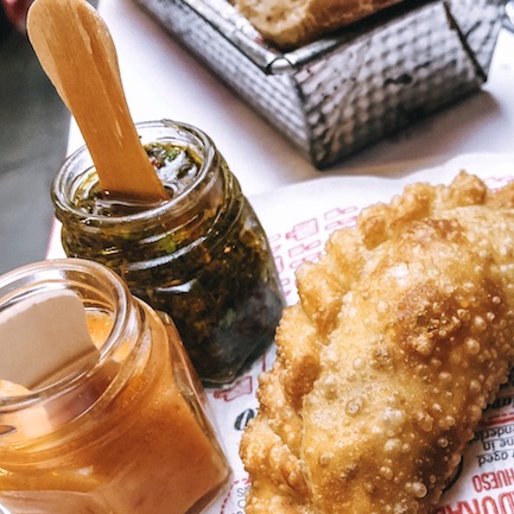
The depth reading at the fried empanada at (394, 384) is 23 cm.
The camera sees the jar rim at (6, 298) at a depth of 23 cm.
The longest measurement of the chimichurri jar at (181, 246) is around 6 cm.
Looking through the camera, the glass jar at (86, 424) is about 21 cm away.
